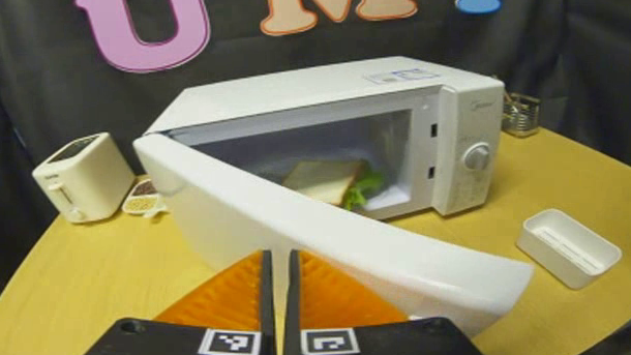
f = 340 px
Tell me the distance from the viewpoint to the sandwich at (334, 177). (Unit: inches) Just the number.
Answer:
18.0
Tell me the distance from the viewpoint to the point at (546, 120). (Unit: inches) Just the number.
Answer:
32.8
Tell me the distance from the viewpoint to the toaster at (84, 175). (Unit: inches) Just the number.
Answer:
20.3
